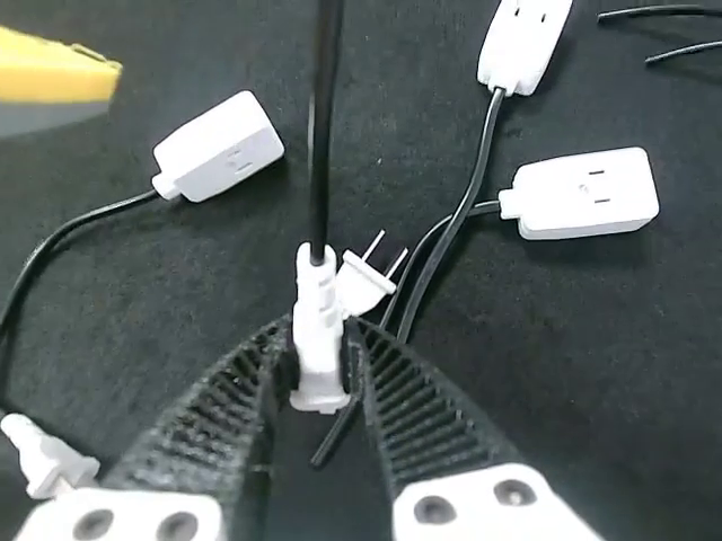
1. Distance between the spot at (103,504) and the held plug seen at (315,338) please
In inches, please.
2.3 in.
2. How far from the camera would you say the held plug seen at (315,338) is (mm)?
122 mm.
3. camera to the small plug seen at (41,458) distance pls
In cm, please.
18.1 cm.
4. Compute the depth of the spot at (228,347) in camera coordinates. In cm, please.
21.0 cm.
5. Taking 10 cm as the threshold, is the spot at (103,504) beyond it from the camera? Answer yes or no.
No.
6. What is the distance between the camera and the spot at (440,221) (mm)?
212 mm.
